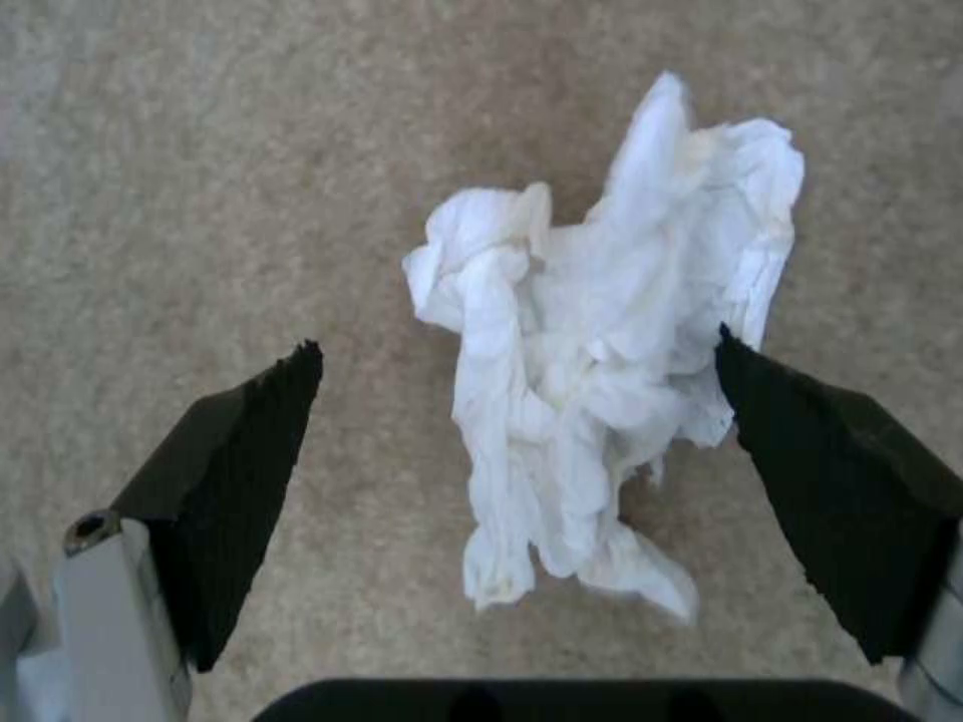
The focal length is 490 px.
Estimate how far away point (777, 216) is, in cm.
11.0
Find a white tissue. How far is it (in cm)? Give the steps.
Pixel: (587, 322)
Opposite edges: (412, 298), (716, 378)
Size in the image = √((716 − 412)² + (378 − 298)²) = 314 px
Actual size ≈ 7.7 cm
Depth = focal length × actual size ÷ size in the image = 490 × 7.7 ÷ 314 = 12.0 cm
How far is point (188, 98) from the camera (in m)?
0.147
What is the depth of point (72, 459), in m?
0.166
